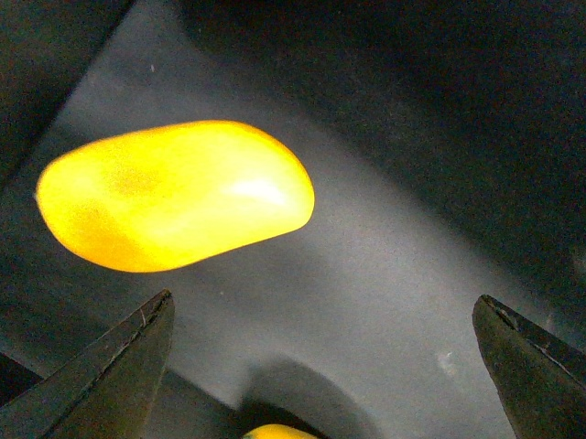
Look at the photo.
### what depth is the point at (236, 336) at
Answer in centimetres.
20.4 centimetres, roughly.

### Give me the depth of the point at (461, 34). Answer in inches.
Roughly 7.9 inches from the viewpoint.

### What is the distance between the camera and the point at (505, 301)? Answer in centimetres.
Roughly 21.4 centimetres.

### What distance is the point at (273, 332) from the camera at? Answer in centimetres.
Roughly 20.5 centimetres from the viewpoint.

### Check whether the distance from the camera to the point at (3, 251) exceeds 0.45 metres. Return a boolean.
False

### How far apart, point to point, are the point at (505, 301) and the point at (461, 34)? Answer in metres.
Straight line: 0.156 metres.

